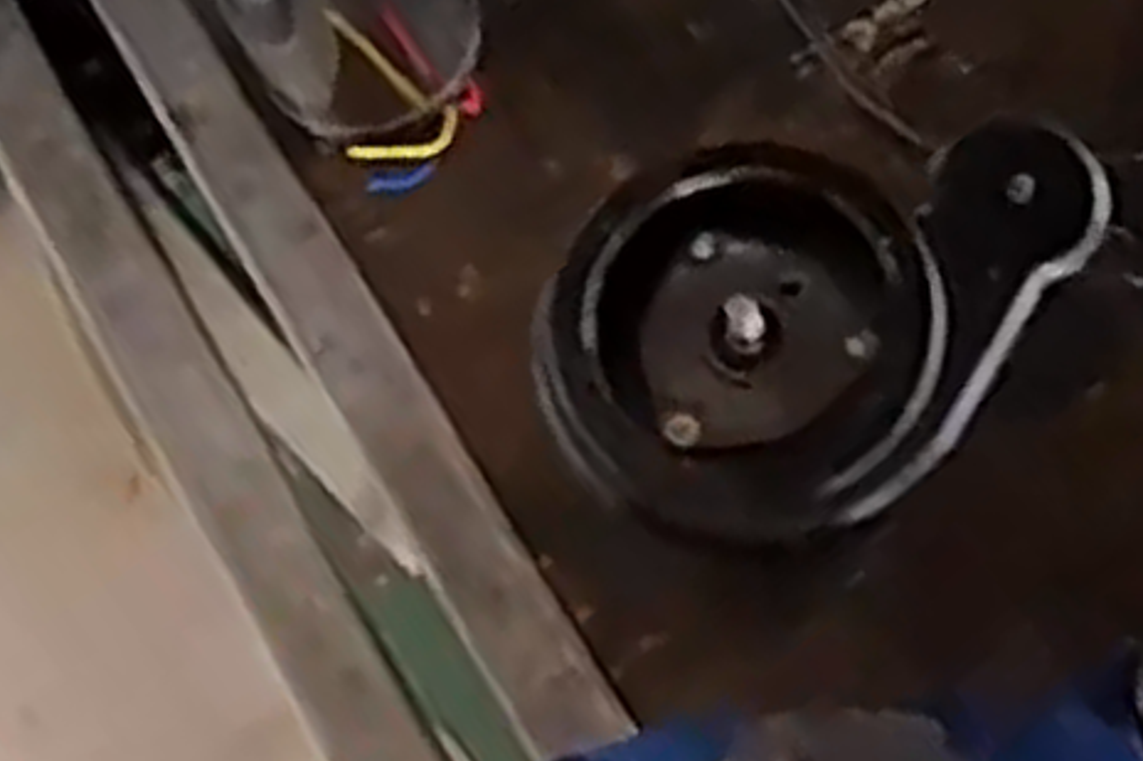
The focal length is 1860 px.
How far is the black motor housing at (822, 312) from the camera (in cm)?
54.0
